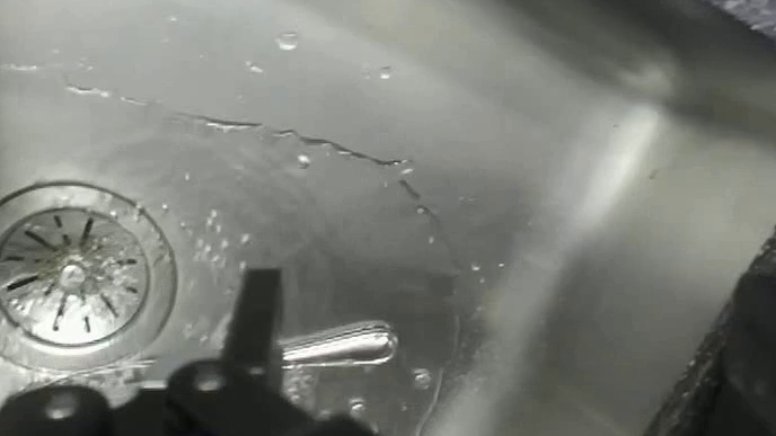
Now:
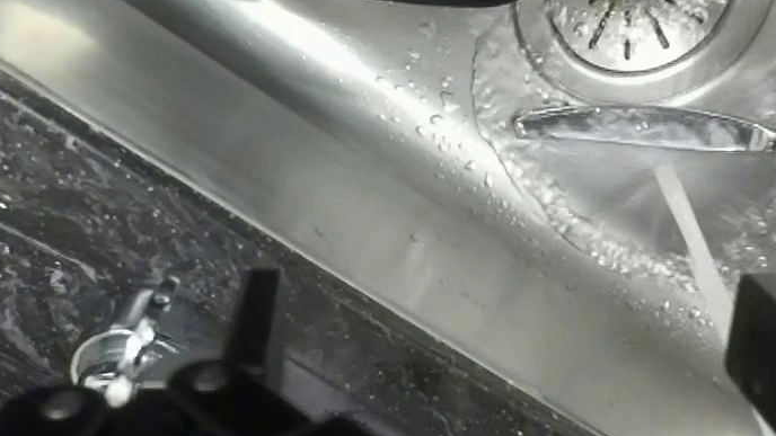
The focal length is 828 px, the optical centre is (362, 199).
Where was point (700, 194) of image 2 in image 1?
hidden
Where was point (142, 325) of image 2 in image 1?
out of view
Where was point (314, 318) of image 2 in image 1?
out of view
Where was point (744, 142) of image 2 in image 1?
hidden
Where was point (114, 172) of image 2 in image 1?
out of view
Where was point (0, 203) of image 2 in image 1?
out of view
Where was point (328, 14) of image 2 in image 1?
out of view
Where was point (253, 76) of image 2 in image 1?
out of view
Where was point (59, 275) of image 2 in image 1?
out of view
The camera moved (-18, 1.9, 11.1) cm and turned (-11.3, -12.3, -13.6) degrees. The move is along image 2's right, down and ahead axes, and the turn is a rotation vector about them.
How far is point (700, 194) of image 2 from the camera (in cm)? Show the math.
In image 1: hidden, so can't triangulate
Estimated depth ≈ 41.0 cm
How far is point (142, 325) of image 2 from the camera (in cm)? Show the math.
In image 1: out of view, so can't triangulate
Estimated depth ≈ 28.9 cm
